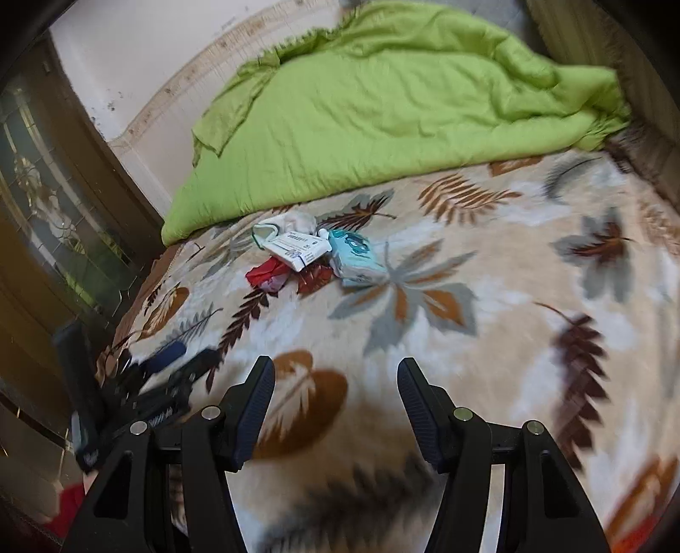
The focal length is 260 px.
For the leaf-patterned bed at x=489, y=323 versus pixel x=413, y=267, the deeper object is pixel x=413, y=267.
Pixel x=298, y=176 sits 18.9 inches from the camera.
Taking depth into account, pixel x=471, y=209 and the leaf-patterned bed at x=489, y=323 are 7.1 inches apart.
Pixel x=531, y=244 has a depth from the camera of 9.1 inches.
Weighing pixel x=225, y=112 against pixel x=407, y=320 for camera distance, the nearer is pixel x=407, y=320.
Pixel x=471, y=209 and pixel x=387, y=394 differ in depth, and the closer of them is pixel x=387, y=394.
